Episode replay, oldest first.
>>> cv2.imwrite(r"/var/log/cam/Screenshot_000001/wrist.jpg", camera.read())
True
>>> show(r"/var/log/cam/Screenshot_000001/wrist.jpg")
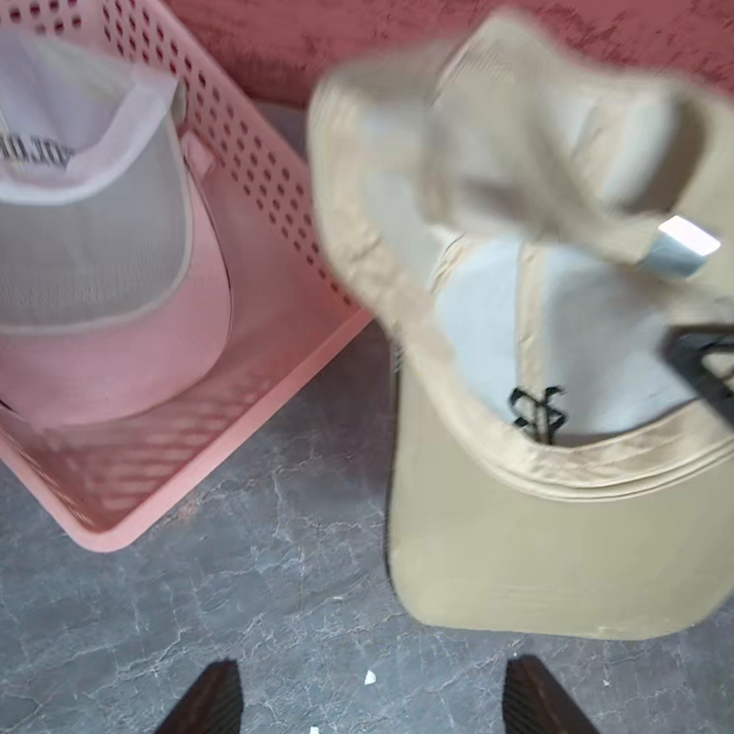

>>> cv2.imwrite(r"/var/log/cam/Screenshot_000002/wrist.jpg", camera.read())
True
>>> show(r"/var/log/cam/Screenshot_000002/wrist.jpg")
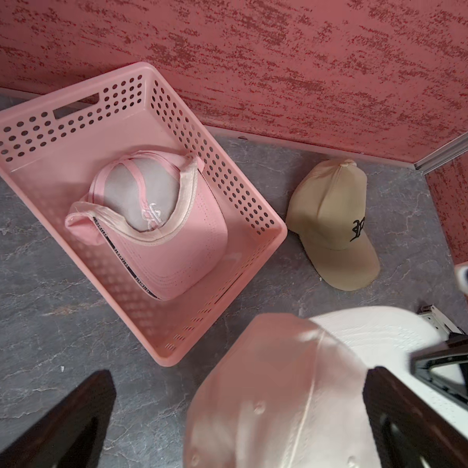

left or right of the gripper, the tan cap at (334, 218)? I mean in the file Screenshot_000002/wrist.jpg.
Right for the tan cap at (334, 218).
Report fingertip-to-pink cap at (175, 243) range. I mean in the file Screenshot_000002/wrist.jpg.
The fingertips are 32.3 cm from the pink cap at (175, 243).
